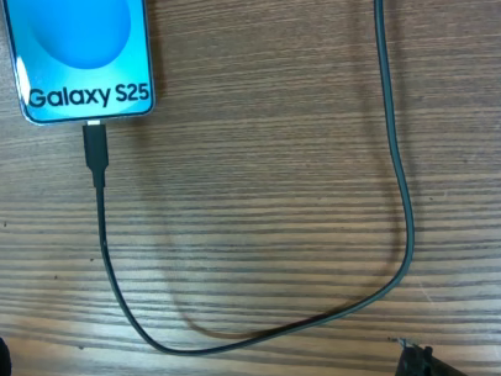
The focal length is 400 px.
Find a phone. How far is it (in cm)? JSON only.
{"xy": [79, 40], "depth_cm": 21.0}
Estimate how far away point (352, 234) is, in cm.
23.0
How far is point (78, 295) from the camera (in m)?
0.294
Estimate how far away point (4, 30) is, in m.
0.241
